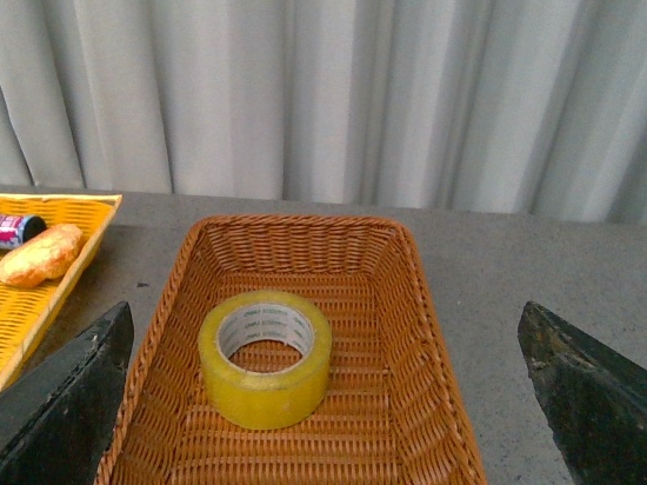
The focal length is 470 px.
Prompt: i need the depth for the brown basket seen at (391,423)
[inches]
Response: 14.7 in.

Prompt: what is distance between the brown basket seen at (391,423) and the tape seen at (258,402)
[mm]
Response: 113 mm.

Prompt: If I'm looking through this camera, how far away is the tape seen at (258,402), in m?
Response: 0.346 m.

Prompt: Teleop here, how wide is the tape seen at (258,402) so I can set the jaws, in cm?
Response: 9.8 cm.

